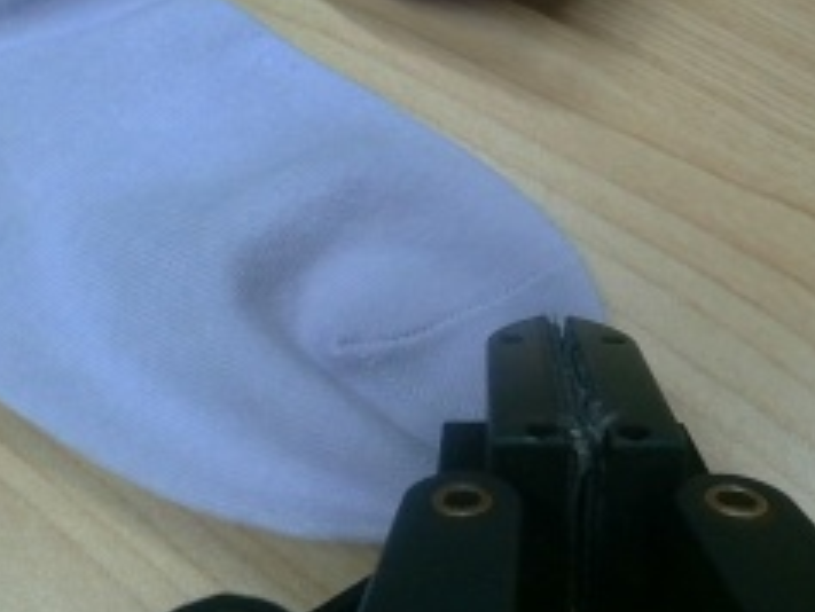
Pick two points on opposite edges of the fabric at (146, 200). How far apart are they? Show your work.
Real size ≈ 8.2 cm
Endpoints: (12, 408), (260, 24)
Size in the image = √((260 - 12)² + (408 - 24)²) = 457 px
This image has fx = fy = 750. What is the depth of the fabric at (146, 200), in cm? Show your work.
Depth = focal length · real size / size in the image = 750 · 8.2 / 457 = 13.5 cm
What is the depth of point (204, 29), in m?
0.142
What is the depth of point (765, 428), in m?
0.118
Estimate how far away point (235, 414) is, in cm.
11.2
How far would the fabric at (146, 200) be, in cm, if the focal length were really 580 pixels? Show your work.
Depth = focal length · real size / size in the image = 580 · 8.2 / 457 = 10.4 cm
